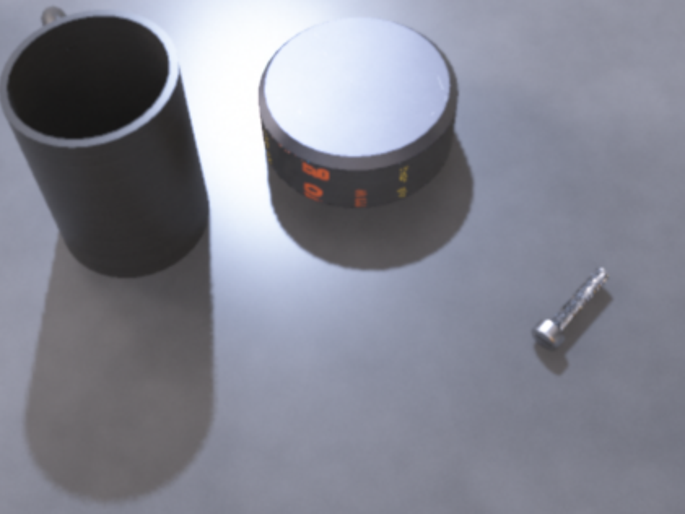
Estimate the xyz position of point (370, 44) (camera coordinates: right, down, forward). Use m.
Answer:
(0.012, -0.092, 0.421)

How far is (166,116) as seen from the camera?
13.38 inches

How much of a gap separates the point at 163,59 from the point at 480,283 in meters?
0.154

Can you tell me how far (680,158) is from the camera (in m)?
0.430

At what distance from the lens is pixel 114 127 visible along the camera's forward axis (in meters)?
0.414

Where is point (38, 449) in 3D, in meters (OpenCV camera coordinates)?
(-0.115, 0.073, 0.364)

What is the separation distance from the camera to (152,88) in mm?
389

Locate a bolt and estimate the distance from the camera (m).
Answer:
(567, 313), 0.383 m

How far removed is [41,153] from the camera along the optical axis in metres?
0.334

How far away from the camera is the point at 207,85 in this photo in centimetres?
45.7

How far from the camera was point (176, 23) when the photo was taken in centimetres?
47.9

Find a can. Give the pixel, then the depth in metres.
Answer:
(357, 111), 0.402 metres

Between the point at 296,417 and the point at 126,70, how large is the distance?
153mm

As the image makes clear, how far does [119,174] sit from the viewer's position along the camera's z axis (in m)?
0.343

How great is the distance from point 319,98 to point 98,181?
0.108 m
